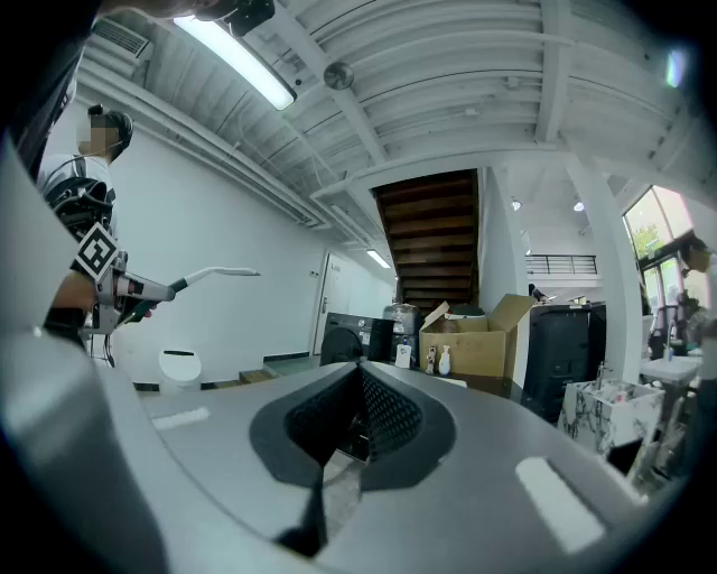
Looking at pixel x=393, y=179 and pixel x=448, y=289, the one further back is pixel x=448, y=289.
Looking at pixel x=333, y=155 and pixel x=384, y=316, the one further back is pixel x=384, y=316.
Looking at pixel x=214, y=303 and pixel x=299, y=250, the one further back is pixel x=299, y=250.
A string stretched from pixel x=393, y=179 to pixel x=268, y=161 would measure 160 cm.
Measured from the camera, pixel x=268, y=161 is 174 cm away.
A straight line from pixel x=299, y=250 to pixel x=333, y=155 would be 155 cm long.
